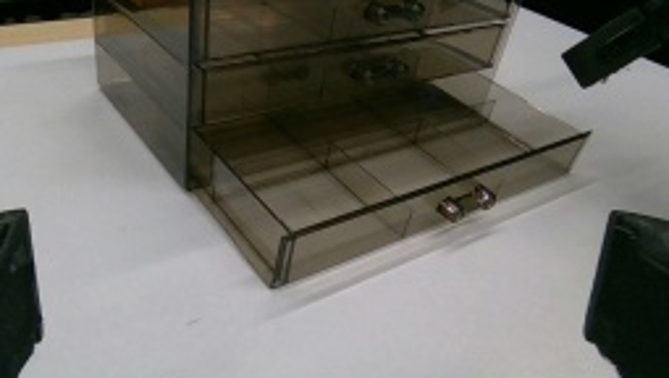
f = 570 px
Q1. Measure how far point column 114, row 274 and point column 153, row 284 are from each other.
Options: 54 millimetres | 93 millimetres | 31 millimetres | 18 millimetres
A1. 18 millimetres

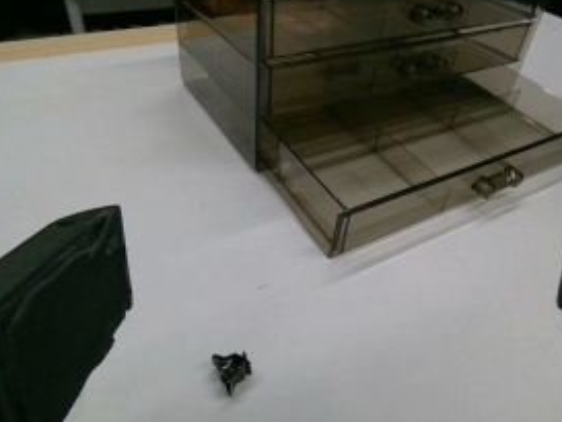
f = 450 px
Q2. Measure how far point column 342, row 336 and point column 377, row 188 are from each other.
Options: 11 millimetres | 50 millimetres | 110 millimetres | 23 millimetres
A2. 110 millimetres

